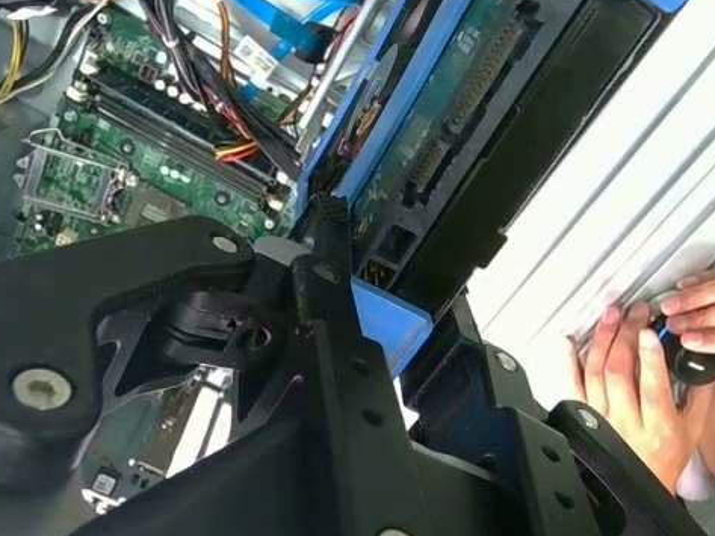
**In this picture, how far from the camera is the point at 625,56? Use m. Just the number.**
0.105

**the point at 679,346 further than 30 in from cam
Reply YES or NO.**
NO

